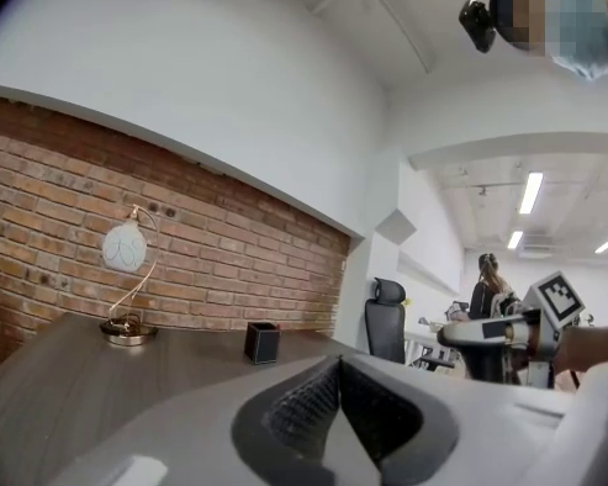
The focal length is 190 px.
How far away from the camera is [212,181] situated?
0.783 meters

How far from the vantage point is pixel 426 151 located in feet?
3.778

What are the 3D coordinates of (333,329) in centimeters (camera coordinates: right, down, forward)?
(19.4, 59.7, 117.2)

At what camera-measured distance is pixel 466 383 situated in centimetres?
4.6

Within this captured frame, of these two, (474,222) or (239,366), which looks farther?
(474,222)

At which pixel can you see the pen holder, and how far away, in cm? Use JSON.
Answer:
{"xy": [262, 341], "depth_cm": 53.5}

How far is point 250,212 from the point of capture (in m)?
0.888

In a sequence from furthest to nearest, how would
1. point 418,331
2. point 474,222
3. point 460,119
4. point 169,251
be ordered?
point 474,222
point 418,331
point 460,119
point 169,251

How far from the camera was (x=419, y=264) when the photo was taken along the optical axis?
1.906 meters

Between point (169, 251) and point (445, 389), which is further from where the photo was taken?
point (169, 251)

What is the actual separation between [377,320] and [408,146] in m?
1.339

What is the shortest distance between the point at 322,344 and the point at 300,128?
110.3 cm

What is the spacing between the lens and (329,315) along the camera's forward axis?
1.164m

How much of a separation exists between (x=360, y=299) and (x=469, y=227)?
14.749ft

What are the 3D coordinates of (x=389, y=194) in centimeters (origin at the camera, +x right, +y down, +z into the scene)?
(56.3, -34.1, 116.3)

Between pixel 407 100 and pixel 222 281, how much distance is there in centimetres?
213.9

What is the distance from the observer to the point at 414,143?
1.240 meters

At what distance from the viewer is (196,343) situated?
564mm
